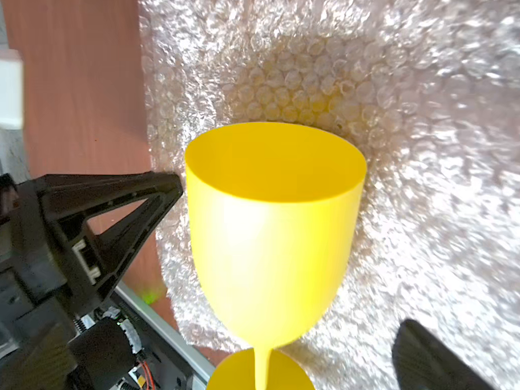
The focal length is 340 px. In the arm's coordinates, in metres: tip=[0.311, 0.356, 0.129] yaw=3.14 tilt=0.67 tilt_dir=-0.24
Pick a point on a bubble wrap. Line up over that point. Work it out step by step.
Bubble wrap: pixel (478, 9)
Spot straight below the gripper: (318, 266)
Error right in the picture ≈ 0.030 m
Error up in the picture ≈ 0.085 m
Picture right, in the arm's axes = (cos(yaw), sin(yaw)) = (cos(3.14), sin(3.14)) = (-1.000, 0.002)
Picture up, in the arm's axes = (-sin(yaw), cos(yaw)) = (-0.002, -1.000)
Move = error right × picture right + error up × picture up = 0.030 × (-1.000, 0.002) + 0.085 × (-0.002, -1.000) = (-0.030, -0.085) m
New position = tip + move = (0.311, 0.356) + (-0.030, -0.085) = (0.281, 0.271) m
Distance to move = √((-0.030)² + (-0.085)²) = 0.090 m
Already lined up (within 0.02 m)? 0.090 ≥ 0.02, so no
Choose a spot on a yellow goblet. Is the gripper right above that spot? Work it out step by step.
Yellow goblet: pixel (276, 178)
Spot straight below the gripper: (318, 266)
Error right in the picture ≈ -0.019 m
Error up in the picture ≈ 0.028 m
Picture right, in the arm's axes = (cos(yaw), sin(yaw)) = (cos(3.14), sin(3.14)) = (-1.000, 0.002)
Picture up, in the arm's axes = (-sin(yaw), cos(yaw)) = (-0.002, -1.000)
Move = error right × picture right + error up × picture up = -0.019 × (-1.000, 0.002) + 0.028 × (-0.002, -1.000) = (0.019, -0.028) m
New position = tip + move = (0.311, 0.356) + (0.019, -0.028) = (0.330, 0.328) m
Distance to move = √(0.019² + (-0.028)²) = 0.034 m
Lined up (within 0.02 m)? 0.034 ≥ 0.02, so no
